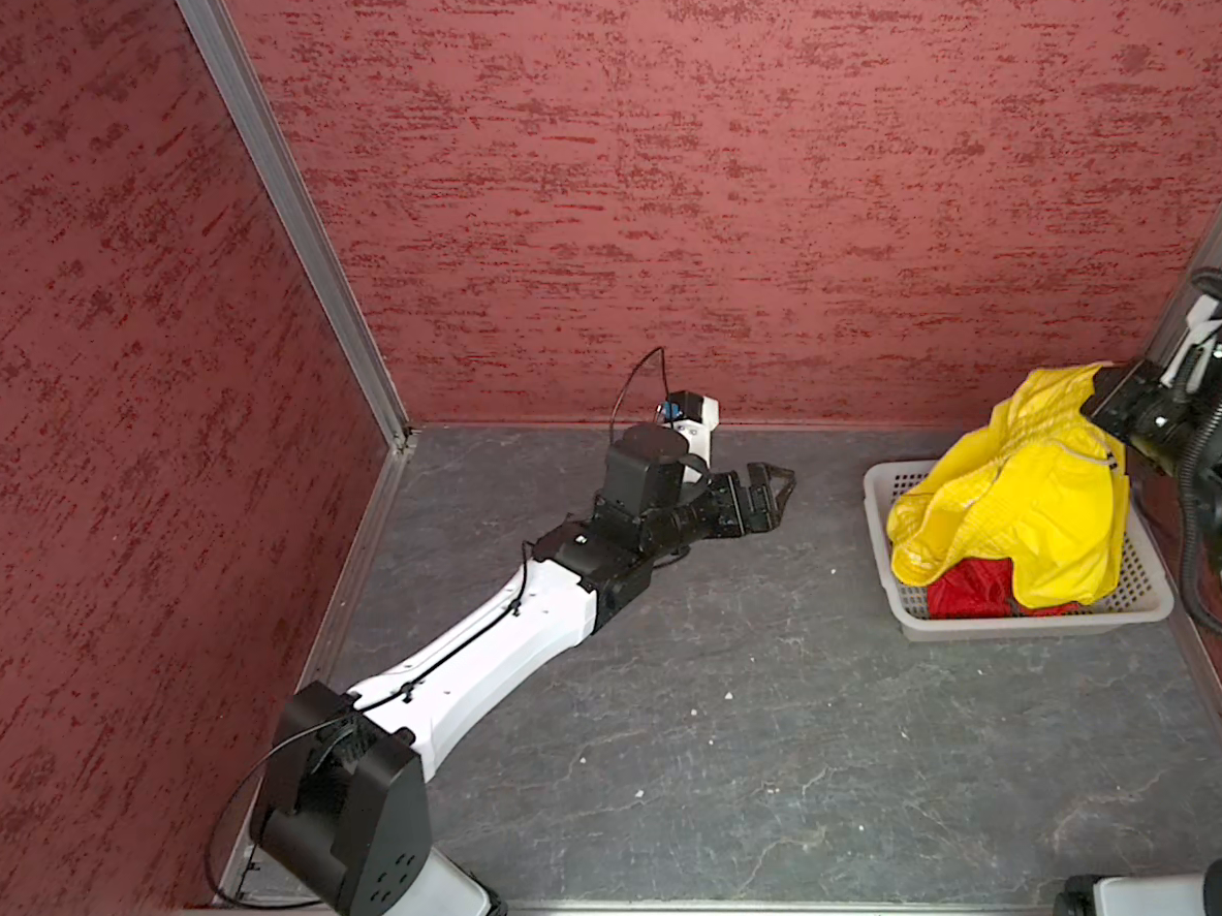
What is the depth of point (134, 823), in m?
0.712
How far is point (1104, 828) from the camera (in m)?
0.849
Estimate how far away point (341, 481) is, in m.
1.105
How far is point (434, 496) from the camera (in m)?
1.154
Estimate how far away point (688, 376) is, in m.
1.190
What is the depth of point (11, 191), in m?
0.593
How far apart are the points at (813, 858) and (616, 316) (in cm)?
76.3
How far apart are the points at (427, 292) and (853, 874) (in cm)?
93.9
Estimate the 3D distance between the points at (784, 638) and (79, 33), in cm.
94.2
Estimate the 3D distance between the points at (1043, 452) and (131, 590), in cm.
90.9
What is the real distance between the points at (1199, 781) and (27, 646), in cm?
117.8
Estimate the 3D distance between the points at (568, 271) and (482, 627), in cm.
66.3
